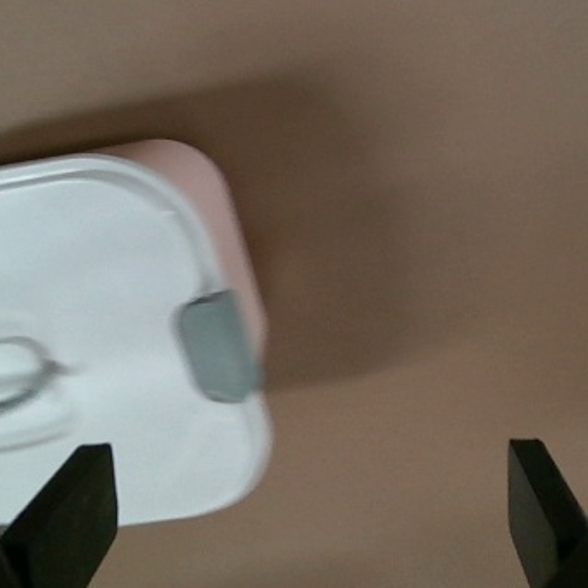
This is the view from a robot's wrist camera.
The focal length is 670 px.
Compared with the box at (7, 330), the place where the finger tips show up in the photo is lower.
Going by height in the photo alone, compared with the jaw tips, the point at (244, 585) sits lower.
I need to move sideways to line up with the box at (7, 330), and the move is 18.2 centimetres to the left.
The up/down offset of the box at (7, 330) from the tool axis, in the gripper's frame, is 3.1 centimetres down.
